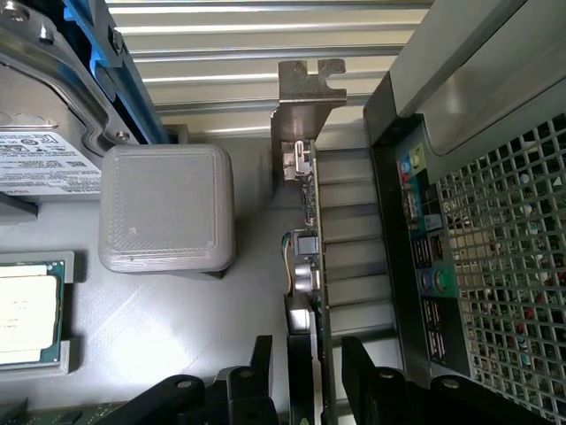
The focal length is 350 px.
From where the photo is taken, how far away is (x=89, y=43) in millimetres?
89

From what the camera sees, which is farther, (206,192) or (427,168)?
(427,168)

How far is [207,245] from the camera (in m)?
0.073

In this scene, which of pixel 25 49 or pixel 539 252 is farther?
pixel 539 252

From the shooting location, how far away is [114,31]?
97 millimetres

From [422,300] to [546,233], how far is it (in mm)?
95

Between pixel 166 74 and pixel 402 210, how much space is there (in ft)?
0.598

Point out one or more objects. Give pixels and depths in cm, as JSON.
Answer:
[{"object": "labelled drive", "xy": [43, 158], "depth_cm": 13.8}, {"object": "square grey block", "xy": [167, 207], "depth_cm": 7.4}, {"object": "gpu", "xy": [312, 239], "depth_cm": 13.5}, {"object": "processor chip", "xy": [26, 311], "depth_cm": 18.1}]

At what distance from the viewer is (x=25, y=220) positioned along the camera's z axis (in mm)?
202

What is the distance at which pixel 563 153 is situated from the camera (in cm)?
10.9

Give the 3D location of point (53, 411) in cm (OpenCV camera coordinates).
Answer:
(-12.1, 10.3, 18.3)

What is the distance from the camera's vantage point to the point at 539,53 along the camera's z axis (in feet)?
0.364

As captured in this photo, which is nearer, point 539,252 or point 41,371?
point 539,252

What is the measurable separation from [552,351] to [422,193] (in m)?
0.097

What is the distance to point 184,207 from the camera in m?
0.074

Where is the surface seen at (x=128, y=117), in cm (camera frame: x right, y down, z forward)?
(-5.5, -3.5, 12.3)

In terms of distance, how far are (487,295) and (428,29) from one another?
11.9cm

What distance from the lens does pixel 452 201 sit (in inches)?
6.64
